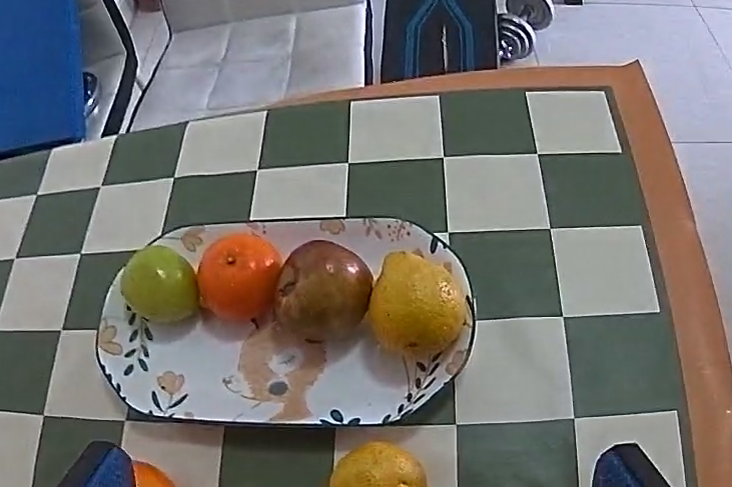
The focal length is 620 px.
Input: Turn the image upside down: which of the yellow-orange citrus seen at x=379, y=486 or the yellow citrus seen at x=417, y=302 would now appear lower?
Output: the yellow citrus
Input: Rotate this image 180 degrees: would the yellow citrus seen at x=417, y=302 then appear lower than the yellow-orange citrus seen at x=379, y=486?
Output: yes
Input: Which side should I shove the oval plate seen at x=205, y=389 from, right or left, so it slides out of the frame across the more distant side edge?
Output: left
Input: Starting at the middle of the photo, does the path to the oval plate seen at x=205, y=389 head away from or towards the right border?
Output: away from
